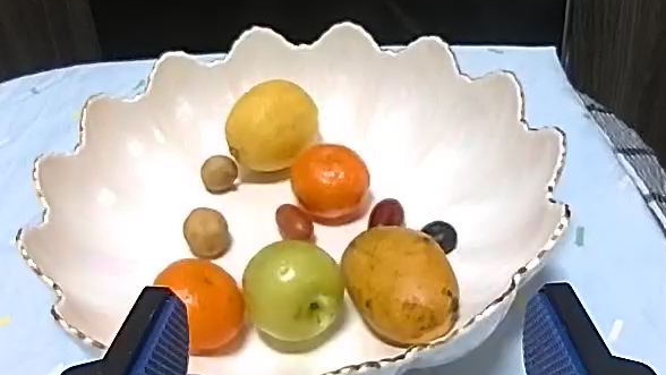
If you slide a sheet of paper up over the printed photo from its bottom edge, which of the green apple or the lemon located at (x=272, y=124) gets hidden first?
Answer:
the green apple
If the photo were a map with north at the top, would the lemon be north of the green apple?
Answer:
yes
